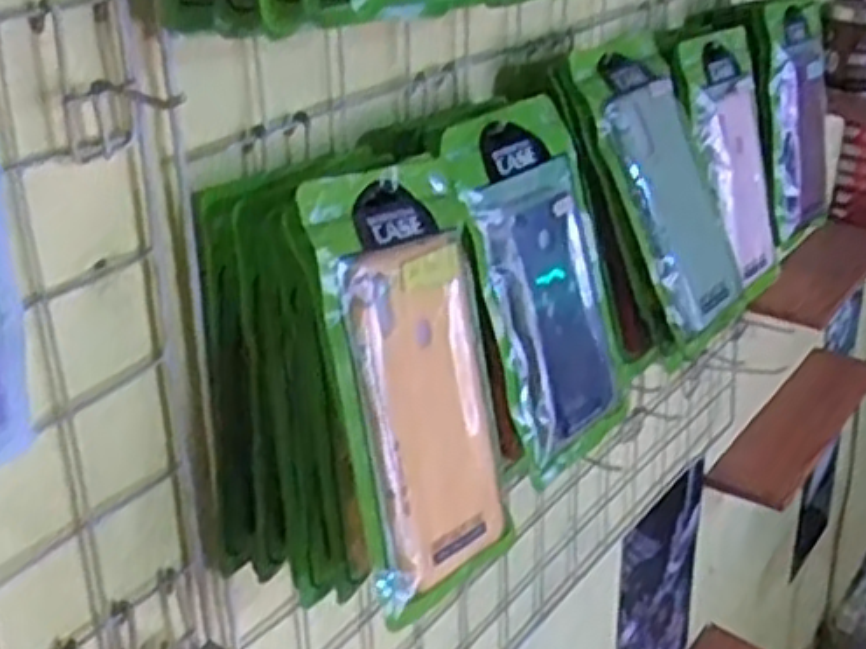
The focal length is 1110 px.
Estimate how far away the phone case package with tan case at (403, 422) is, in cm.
54.7
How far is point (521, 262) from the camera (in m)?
0.632
